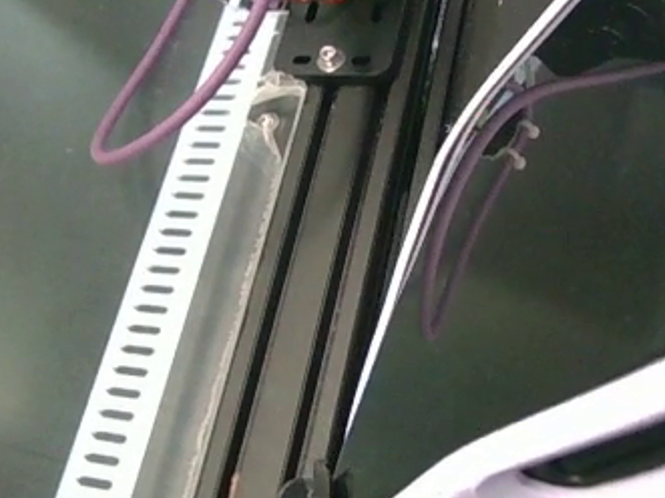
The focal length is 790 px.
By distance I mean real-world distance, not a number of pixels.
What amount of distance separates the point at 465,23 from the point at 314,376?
21.7cm

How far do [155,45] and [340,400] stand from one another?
0.855 ft

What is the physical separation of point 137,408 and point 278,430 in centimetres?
7.5

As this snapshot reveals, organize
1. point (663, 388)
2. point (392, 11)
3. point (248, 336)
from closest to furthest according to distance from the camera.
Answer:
point (663, 388) → point (248, 336) → point (392, 11)

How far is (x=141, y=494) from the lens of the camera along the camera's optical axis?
0.370m

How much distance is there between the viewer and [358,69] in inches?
17.01

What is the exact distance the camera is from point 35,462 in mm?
393

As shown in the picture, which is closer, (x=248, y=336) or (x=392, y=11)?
(x=248, y=336)

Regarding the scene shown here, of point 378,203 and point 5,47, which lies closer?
point 378,203

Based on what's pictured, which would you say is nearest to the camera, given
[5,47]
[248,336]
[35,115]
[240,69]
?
[248,336]

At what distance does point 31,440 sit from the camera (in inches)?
15.72

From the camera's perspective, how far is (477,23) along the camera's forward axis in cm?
43.9

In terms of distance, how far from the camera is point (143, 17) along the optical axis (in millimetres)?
515

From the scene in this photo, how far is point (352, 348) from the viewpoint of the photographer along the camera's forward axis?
37.3 centimetres

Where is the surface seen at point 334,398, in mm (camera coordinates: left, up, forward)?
(-1, -69, 364)

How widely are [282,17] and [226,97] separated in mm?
62

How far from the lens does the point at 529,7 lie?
1.419 ft

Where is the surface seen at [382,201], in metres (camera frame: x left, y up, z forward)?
(-0.026, 0.024, 0.403)

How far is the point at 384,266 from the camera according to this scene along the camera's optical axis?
391 mm

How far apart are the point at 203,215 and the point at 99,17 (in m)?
0.186

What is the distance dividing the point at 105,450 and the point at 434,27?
0.944 ft

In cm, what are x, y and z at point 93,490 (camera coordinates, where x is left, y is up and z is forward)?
(11.2, -11.4, 37.7)

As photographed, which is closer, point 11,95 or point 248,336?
point 248,336
